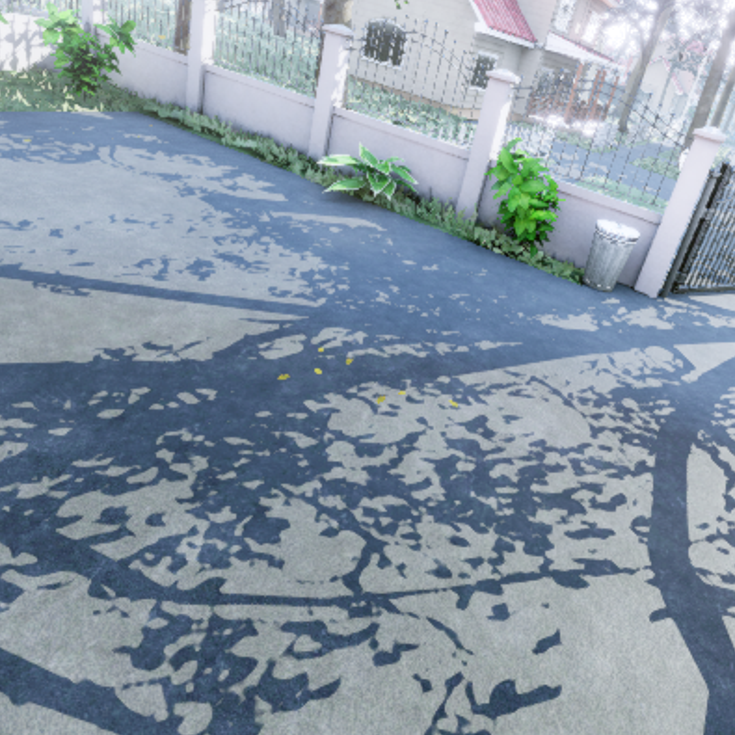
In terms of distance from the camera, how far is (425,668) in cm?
319

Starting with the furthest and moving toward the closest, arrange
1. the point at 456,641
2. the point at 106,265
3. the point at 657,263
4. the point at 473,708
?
the point at 657,263, the point at 106,265, the point at 456,641, the point at 473,708

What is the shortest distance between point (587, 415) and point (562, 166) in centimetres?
1433

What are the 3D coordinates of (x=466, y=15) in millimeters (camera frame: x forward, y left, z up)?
(19874, -3537, 12666)

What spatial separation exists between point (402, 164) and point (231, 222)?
12.6 ft

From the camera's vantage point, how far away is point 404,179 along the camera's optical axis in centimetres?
1057

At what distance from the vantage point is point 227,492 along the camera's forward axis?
4.01 meters

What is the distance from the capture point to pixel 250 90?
1180 cm

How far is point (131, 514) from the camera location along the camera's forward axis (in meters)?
3.76

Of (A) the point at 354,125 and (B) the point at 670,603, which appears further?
(A) the point at 354,125

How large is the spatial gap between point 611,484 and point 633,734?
1.96 meters

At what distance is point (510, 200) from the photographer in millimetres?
8084

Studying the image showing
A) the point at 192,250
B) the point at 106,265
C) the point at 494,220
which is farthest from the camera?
the point at 494,220

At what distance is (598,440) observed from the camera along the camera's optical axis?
5.17 meters

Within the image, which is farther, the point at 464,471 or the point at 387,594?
the point at 464,471

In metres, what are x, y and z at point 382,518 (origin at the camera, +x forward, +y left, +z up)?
(4.01, -0.12, -0.95)

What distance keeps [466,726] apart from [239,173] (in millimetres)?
9073

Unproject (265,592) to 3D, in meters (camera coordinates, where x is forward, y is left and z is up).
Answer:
(3.44, 0.52, -1.18)

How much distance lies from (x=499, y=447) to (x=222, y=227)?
4.87 meters

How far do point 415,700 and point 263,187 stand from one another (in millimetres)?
8310

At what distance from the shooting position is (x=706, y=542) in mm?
4266

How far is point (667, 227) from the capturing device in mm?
8234

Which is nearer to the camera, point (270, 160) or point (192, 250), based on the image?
point (192, 250)
